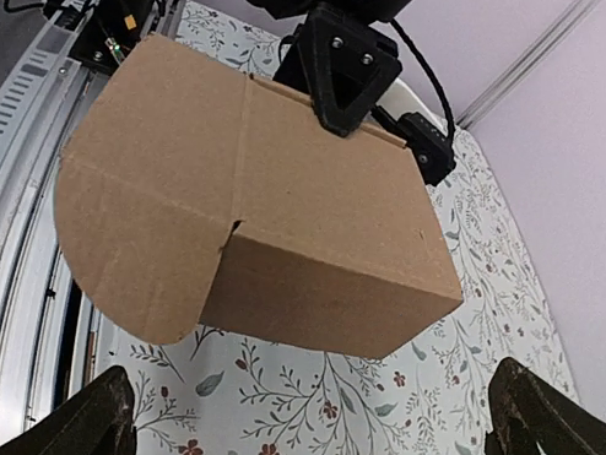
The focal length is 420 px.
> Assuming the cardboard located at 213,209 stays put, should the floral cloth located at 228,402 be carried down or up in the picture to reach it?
up
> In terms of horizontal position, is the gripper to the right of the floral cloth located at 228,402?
Yes
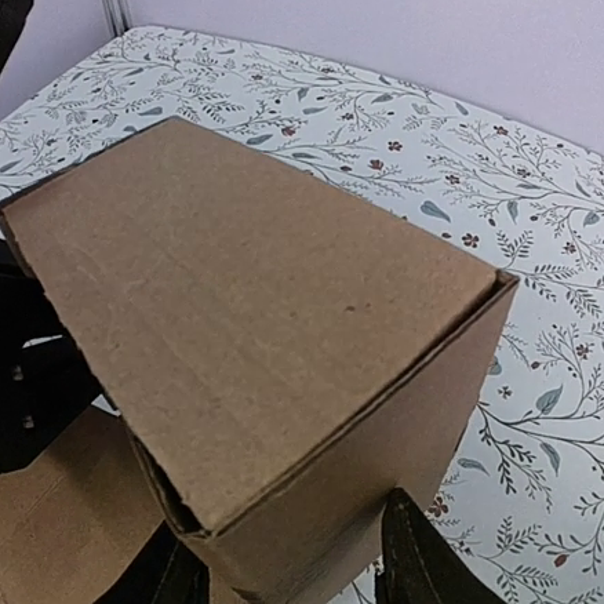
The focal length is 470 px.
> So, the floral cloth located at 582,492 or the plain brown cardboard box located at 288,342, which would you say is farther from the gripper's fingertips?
floral cloth
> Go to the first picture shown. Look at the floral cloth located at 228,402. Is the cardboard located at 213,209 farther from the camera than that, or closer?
closer
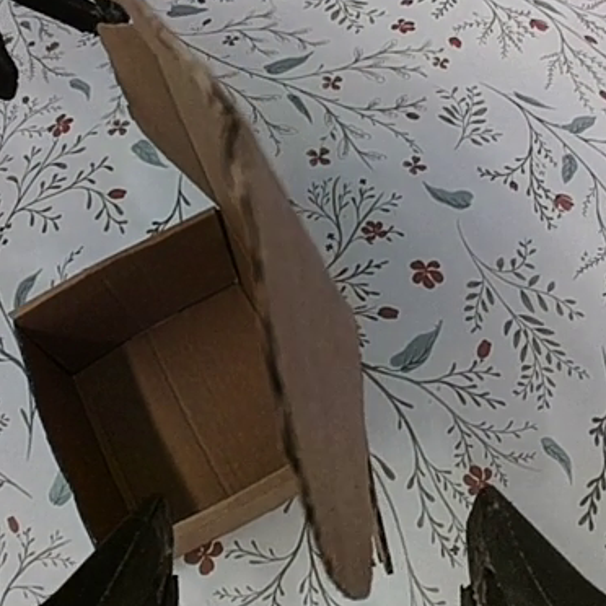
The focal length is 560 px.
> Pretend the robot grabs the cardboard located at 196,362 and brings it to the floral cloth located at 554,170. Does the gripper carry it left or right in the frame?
right
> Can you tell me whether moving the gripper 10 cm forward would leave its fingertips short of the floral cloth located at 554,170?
Yes
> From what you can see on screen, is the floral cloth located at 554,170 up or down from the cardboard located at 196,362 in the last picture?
up
